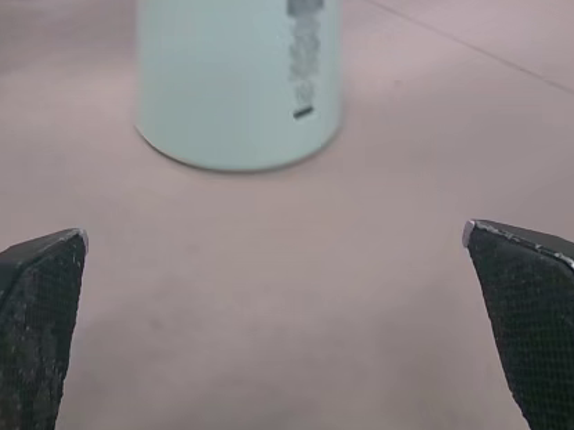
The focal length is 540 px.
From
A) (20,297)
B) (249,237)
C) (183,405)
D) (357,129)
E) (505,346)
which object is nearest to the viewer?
(20,297)

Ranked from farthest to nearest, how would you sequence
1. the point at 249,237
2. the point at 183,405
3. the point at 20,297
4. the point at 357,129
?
1. the point at 357,129
2. the point at 249,237
3. the point at 183,405
4. the point at 20,297

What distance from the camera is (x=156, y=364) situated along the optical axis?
13.3 centimetres

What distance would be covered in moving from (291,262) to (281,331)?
0.026 meters

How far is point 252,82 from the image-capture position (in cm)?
17.8

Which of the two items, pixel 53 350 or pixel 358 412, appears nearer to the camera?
pixel 53 350

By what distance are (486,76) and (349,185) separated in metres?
0.108

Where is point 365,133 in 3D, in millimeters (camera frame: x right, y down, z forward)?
(30, -32, 218)

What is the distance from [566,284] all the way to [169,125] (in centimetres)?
14.5

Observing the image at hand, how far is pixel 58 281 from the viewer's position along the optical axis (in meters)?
0.084

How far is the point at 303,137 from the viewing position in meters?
0.197

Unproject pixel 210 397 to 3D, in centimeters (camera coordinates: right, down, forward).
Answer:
(-1.8, 4.3, 12.9)

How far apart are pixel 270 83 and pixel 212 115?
0.022 metres

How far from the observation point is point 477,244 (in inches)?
3.97

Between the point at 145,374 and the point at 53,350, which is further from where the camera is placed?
the point at 145,374

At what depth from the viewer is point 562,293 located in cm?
7.7

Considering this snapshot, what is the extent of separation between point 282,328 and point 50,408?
0.247 feet

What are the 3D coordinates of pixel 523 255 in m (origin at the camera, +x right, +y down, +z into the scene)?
(0.035, 0.006, 0.086)

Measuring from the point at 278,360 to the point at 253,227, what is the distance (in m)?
0.049

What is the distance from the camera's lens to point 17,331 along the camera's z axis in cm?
6.7

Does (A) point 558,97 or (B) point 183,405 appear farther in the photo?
(A) point 558,97

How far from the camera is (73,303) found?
0.302 ft

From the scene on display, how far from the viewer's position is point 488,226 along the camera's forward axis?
0.097 m
